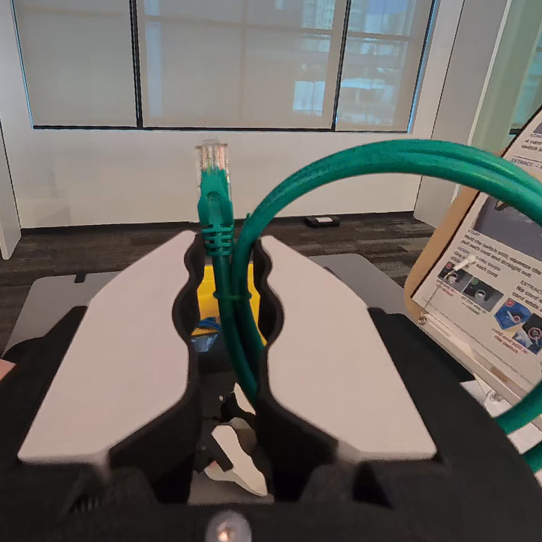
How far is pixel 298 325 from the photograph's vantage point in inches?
3.58

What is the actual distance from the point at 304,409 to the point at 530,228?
453mm

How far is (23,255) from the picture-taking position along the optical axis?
2468 millimetres

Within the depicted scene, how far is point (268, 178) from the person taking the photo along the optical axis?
10.581ft

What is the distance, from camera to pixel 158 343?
83 millimetres

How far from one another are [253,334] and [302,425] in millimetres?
72

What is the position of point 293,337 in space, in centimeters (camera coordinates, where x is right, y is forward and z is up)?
(0.4, 8.8, -1.4)

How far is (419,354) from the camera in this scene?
0.086 meters

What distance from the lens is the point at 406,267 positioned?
282.0cm

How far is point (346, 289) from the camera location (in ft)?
0.339

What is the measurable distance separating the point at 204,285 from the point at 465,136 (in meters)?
3.229

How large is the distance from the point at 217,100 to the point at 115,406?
3.131 metres

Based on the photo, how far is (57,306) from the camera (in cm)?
70.7

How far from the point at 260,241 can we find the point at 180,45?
9.992 ft

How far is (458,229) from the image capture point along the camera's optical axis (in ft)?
1.681

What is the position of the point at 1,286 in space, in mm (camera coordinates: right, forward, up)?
(-1532, 2114, -88)

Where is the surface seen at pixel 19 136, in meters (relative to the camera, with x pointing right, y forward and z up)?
(-1.687, 2.483, 0.898)
